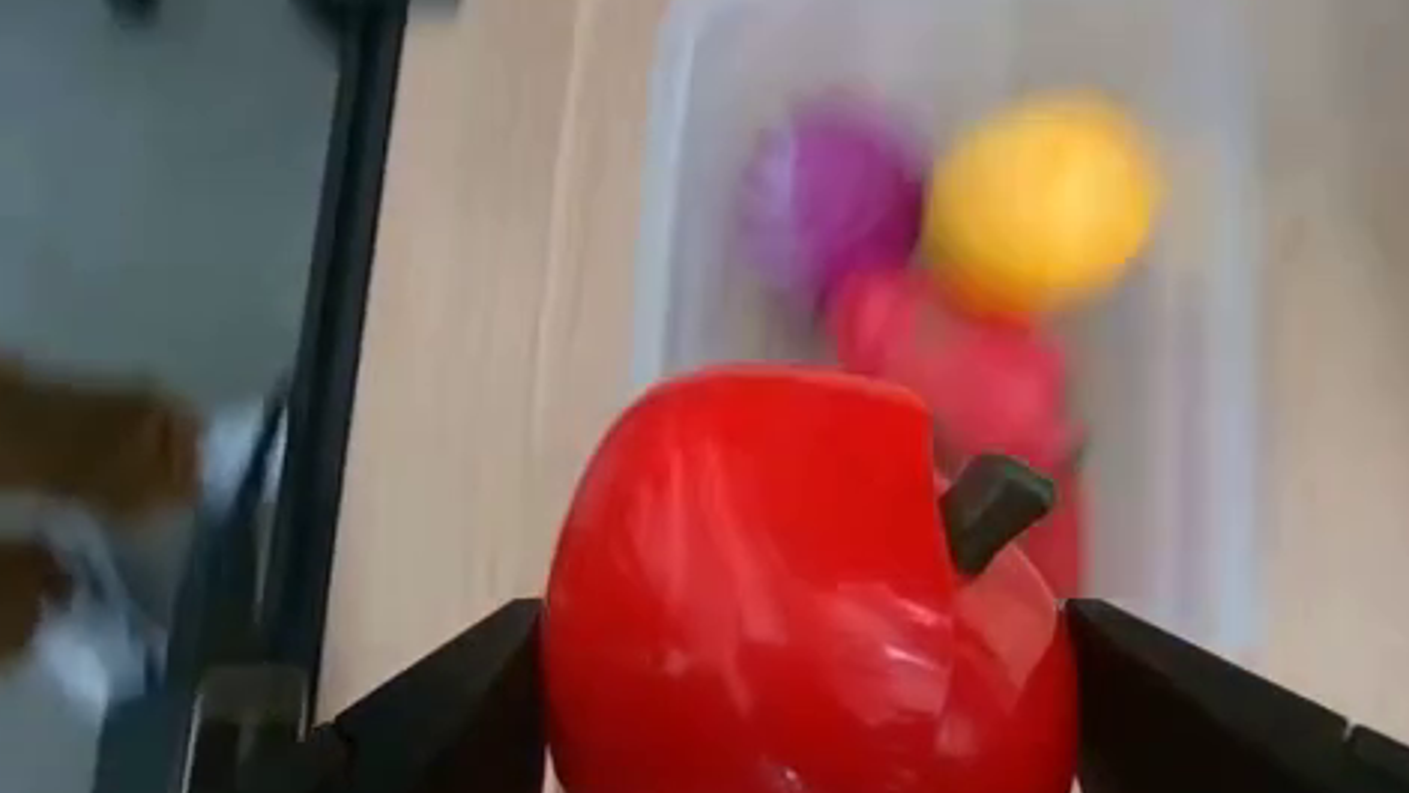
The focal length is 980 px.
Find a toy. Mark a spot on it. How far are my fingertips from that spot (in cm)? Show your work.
Where the fingertips would meet: pixel (829, 640), depth ~ 10.9 cm
Toy: pixel (1045, 187), depth ~ 20.7 cm
Forward = object depth - fingertip depth = 20.7 - 10.9 = 9.8 cm
Right of the fingertips ~ 5.6 cm
Down from the fingertips ~ -8.0 cm
Straight-line distance = sqrt(forward**2 + right**2 + down**2) = sqrt(9.8**2 + 5.6**2 + (-8.0)**2) = 13.8 cm
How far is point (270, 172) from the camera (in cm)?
117.5
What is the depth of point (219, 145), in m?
1.19
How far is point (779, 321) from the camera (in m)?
0.29
